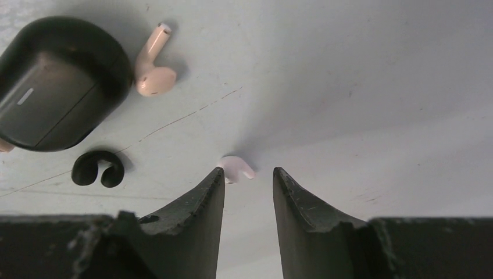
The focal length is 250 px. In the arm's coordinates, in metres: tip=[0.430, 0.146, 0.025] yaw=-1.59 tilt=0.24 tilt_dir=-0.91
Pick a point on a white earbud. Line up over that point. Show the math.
White earbud: at (233, 165)
Spot straight below the gripper: (242, 148)
Offset right in the picture ≈ -0.007 m
Offset up in the picture ≈ -0.010 m
Picture right, in the arm's axes = (cos(yaw), sin(yaw)) = (cos(-1.59), sin(-1.59)) = (-0.019, -1.000)
Picture up, in the arm's axes = (-sin(yaw), cos(yaw)) = (1.000, -0.019)
Move = offset right × picture right + offset up × picture up = -0.007 × (-0.019, -1.000) + (-0.010) × (1.000, -0.019) = (-0.010, 0.007) m
New position = tip + move = (0.430, 0.146) + (-0.010, 0.007) = (0.420, 0.153) m
Distance to move = √((-0.010)² + 0.007²) = 0.012 m
Already lined up (within 0.02 m)? 0.012 < 0.02, so yes
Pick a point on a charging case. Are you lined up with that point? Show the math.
Charging case: at (65, 67)
Spot straight below the gripper: (242, 148)
Offset right in the picture ≈ -0.064 m
Offset up in the picture ≈ 0.076 m
Picture right, in the arm's axes = (cos(yaw), sin(yaw)) = (cos(-1.59), sin(-1.59)) = (-0.019, -1.000)
Picture up, in the arm's axes = (-sin(yaw), cos(yaw)) = (1.000, -0.019)
Move = offset right × picture right + offset up × picture up = -0.064 × (-0.019, -1.000) + 0.076 × (1.000, -0.019) = (0.077, 0.063) m
New position = tip + move = (0.430, 0.146) + (0.077, 0.063) = (0.507, 0.209) m
Distance to move = √(0.077² + 0.063²) = 0.099 m
Lined up (within 0.02 m)? 0.099 ≥ 0.02, so no
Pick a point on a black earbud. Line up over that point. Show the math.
Black earbud: at (84, 170)
Spot straight below the gripper: (242, 148)
Offset right in the picture ≈ -0.089 m
Offset up in the picture ≈ 0.010 m (as if seen from straight overhead; perspective puts the point's pixel below the landing spot)
Picture right, in the arm's axes = (cos(yaw), sin(yaw)) = (cos(-1.59), sin(-1.59)) = (-0.019, -1.000)
Picture up, in the arm's axes = (-sin(yaw), cos(yaw)) = (1.000, -0.019)
Move = offset right × picture right + offset up × picture up = -0.089 × (-0.019, -1.000) + 0.010 × (1.000, -0.019) = (0.012, 0.089) m
New position = tip + move = (0.430, 0.146) + (0.012, 0.089) = (0.442, 0.235) m
Distance to move = √(0.012² + 0.089²) = 0.090 m
Already lined up (within 0.02 m)? 0.090 ≥ 0.02, so no
